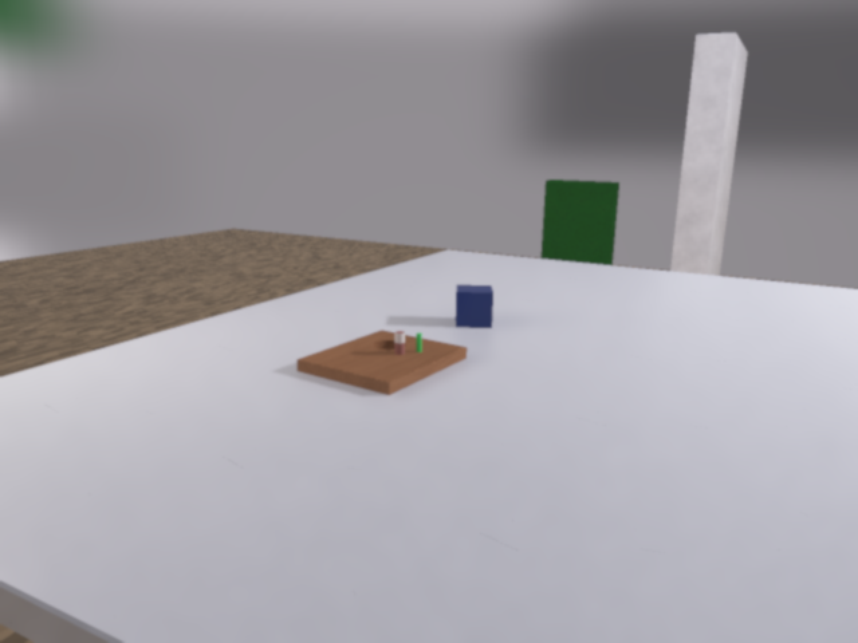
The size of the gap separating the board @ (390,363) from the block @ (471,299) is 10.7 cm.
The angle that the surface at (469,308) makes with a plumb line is 0°.
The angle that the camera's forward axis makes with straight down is 75°.
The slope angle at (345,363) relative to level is 1°.
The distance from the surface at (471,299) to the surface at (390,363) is 22.1 cm.
